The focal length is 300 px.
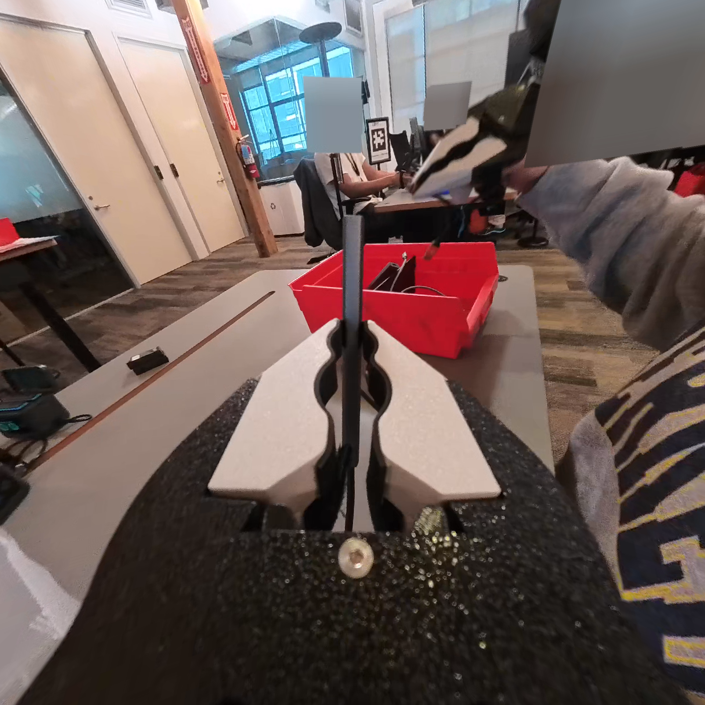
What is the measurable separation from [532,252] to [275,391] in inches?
119.53

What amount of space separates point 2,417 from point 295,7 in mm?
5656

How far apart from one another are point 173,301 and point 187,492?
3.522m

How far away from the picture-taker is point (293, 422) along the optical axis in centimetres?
8.0

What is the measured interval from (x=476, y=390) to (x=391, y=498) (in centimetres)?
32.7

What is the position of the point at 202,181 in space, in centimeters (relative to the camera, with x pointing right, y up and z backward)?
(-219.7, 251.5, -434.3)

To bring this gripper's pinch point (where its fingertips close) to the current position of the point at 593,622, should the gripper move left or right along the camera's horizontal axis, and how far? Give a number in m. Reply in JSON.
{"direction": "right", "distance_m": 0.037}

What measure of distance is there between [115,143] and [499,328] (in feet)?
15.457

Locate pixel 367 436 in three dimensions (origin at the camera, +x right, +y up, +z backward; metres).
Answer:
(0.017, -0.096, -0.338)

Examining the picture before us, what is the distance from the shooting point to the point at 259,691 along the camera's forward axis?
37 mm

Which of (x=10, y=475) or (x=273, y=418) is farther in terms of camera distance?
(x=10, y=475)

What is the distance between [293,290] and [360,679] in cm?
48.5

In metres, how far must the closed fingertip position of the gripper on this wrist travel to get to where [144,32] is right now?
5.511

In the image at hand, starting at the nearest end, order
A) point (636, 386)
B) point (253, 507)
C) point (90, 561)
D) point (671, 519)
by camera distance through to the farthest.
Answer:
point (253, 507), point (671, 519), point (636, 386), point (90, 561)

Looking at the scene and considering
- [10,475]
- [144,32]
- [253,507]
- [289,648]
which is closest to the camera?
[289,648]

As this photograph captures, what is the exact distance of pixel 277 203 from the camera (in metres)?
4.421

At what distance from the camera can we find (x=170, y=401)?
0.454m

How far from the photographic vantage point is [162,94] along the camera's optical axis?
12.162 ft

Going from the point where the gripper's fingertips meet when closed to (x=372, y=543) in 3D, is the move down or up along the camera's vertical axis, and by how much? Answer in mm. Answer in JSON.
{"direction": "down", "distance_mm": 49}

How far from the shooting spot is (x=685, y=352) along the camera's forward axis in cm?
20.9

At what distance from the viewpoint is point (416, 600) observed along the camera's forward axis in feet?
0.147

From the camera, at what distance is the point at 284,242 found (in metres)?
4.365

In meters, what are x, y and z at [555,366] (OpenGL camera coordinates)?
(0.947, -0.064, -1.380)

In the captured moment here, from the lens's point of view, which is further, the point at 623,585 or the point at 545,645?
the point at 623,585

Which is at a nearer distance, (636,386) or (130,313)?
(636,386)

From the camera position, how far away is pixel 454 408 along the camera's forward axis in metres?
0.085

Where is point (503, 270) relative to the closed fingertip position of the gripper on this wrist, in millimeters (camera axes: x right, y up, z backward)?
(325, 161, -487)
